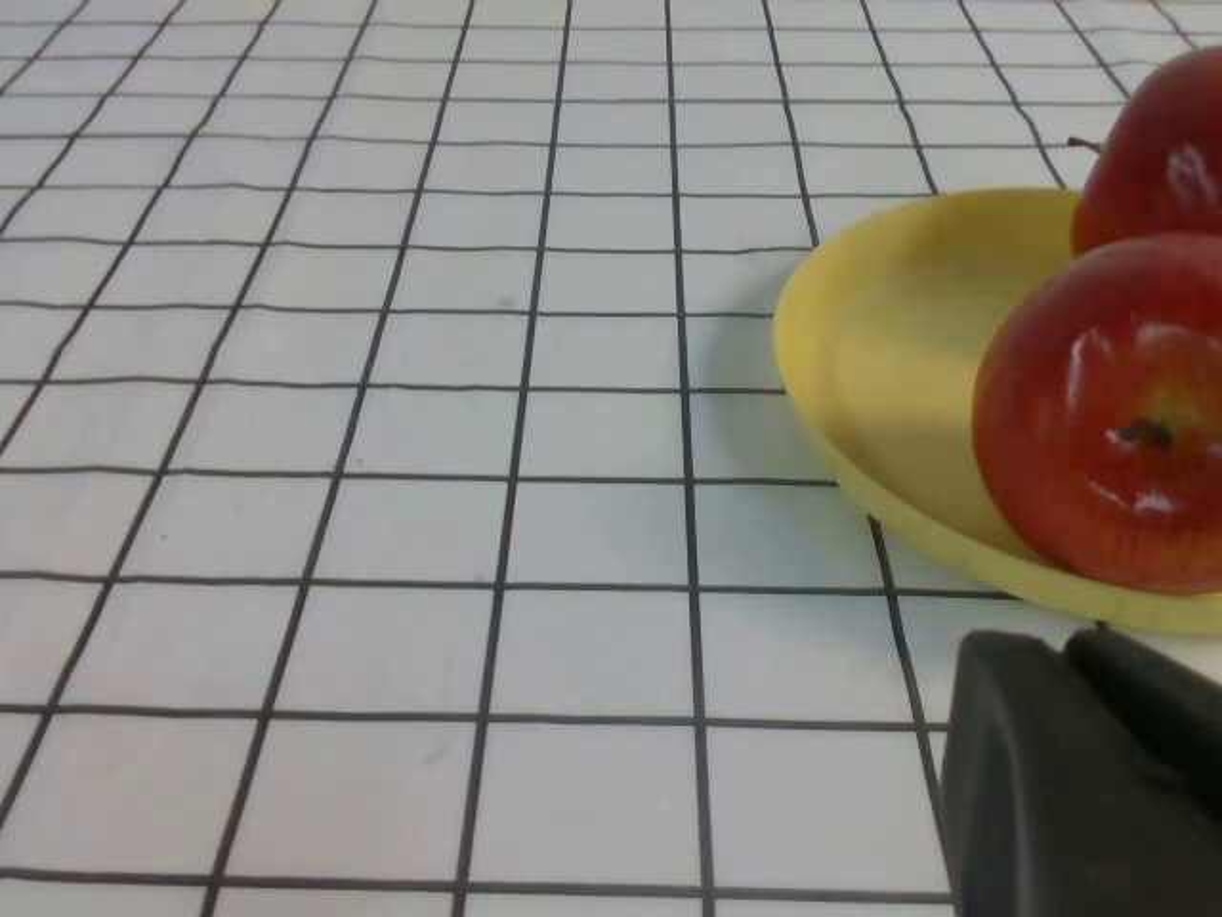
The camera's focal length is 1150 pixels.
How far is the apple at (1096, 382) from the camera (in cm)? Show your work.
Actual size ≈ 7.4 cm
Opposite edges: (1096, 249), (1096, 579)
Size in pixels = 579 - 249 = 330 px
Depth = focal length * actual size / size in pixels = 1150 * 7.4 / 330 = 25.8 cm
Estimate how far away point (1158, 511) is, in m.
0.25
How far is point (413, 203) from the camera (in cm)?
43.4
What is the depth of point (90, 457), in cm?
33.0
